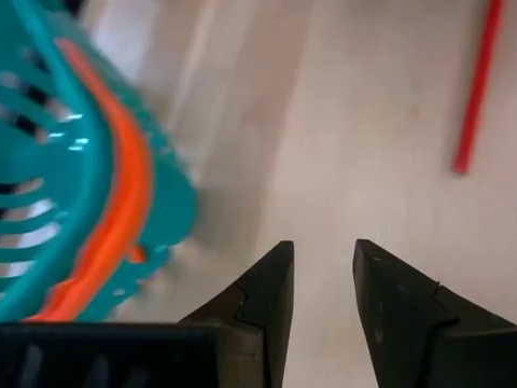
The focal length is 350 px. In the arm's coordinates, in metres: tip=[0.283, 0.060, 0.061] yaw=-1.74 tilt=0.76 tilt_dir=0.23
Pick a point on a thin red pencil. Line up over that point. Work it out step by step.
Thin red pencil: at (464, 152)
Spot straight below the gripper: (363, 280)
Offset right in the picture ≈ 0.055 m
Offset up in the picture ≈ 0.058 m
Picture right, in the arm's axes = (cos(yaw), sin(yaw)) = (cos(-1.74), sin(-1.74)) = (-0.168, -0.986)
Picture up, in the arm's axes = (-sin(yaw), cos(yaw)) = (0.986, -0.168)
Move = offset right * picture right + offset up * picture up = 0.055 * (-0.168, -0.986) + 0.058 * (0.986, -0.168) = (0.048, -0.064) m
Target = tip + move = (0.283, 0.060) + (0.048, -0.064) = (0.331, -0.004) m
Distance to move = sqrt(0.048^2 + (-0.064)^2) = 0.080 m
Lined up before moving (within 0.02 m)? 0.080 >= 0.02, so no
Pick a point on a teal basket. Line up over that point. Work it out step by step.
Teal basket: at (31, 143)
Spot straight below the gripper: (363, 280)
Offset right in the picture ≈ -0.261 m
Offset up in the picture ≈ 0.119 m
Picture right, in the arm's axes = (cos(yaw), sin(yaw)) = (cos(-1.74), sin(-1.74)) = (-0.168, -0.986)
Picture up, in the arm's axes = (-sin(yaw), cos(yaw)) = (0.986, -0.168)
Move = offset right * picture right + offset up * picture up = -0.261 * (-0.168, -0.986) + 0.119 * (0.986, -0.168) = (0.161, 0.237) m
Target = tip + move = (0.283, 0.060) + (0.161, 0.237) = (0.444, 0.297) m
Distance to move = sqrt(0.161^2 + 0.237^2) = 0.287 m
Lined up before moving (within 0.02 m)? 0.287 >= 0.02, so no
